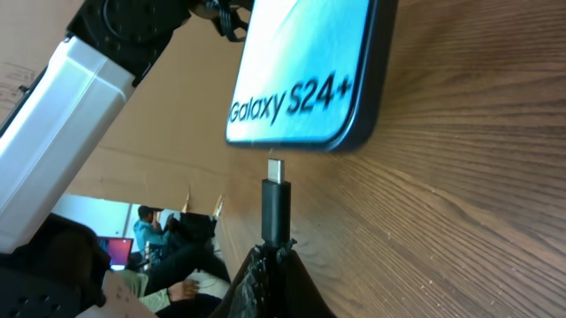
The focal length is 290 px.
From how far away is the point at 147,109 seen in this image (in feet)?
2.440

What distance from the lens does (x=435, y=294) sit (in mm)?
266

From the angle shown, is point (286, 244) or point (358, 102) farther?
point (286, 244)

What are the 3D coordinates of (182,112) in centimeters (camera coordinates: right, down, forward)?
(-26.8, -12.4, 78.4)

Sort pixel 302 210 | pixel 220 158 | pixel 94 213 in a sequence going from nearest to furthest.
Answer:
pixel 302 210 < pixel 220 158 < pixel 94 213

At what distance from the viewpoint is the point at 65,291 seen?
0.797 ft

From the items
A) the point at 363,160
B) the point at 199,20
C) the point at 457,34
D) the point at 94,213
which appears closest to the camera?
the point at 457,34

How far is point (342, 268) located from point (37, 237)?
0.340m

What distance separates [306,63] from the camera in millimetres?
78

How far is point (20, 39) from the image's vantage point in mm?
602

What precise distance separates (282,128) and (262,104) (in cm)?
1.8

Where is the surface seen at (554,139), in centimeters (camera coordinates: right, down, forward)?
(20.6, -1.4, 21.4)

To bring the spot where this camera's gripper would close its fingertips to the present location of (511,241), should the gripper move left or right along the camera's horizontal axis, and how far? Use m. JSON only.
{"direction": "right", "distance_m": 0.182}

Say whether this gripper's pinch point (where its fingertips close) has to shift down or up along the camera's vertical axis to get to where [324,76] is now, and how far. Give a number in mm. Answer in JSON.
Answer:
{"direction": "up", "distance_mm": 55}

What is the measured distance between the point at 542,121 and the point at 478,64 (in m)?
0.084

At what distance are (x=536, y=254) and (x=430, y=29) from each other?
259mm

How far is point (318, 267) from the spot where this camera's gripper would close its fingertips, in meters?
0.358

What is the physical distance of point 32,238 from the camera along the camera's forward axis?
0.265 meters

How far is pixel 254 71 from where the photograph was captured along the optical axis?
10.6 cm

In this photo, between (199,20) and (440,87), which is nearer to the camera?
(440,87)

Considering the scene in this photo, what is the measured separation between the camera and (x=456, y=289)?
0.251 m

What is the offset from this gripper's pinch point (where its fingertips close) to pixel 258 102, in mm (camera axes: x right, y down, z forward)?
(-7, -54, 3)

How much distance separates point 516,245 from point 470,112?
0.407ft

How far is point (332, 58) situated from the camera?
0.069 m

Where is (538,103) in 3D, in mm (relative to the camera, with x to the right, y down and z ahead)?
(206, -43, 228)

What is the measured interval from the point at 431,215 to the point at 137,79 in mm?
296

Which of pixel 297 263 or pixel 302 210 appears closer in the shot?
pixel 297 263
